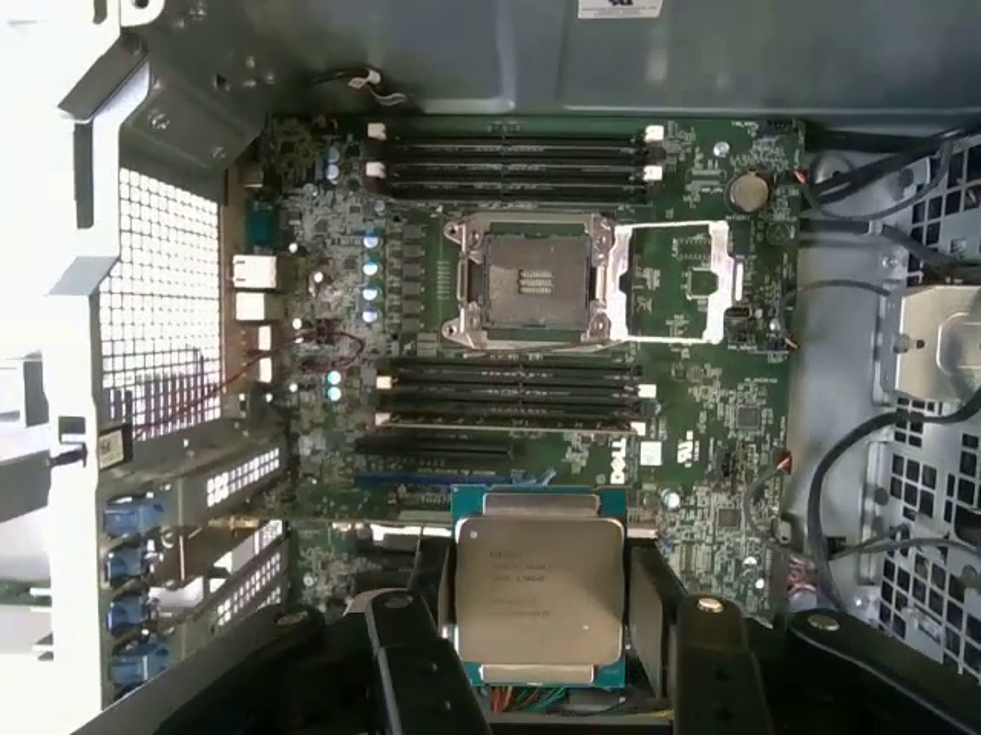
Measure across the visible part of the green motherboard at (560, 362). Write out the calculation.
Actual size ~ 28.2 cm
Edges: (290, 357), (788, 367)
Size in pixels = sqrt((788 - 290)**2 + (367 - 357)**2) = 498 px
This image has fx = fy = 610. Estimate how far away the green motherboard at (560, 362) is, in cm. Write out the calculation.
Depth = focal length * actual size / size in pixels = 610 * 28.2 / 498 = 34.5 cm
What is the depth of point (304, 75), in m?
0.289
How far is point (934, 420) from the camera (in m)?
0.277
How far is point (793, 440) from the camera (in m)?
0.354
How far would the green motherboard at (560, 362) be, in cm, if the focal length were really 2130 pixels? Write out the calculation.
Depth = focal length * actual size / size in pixels = 2130 * 28.2 / 498 = 120.6 cm
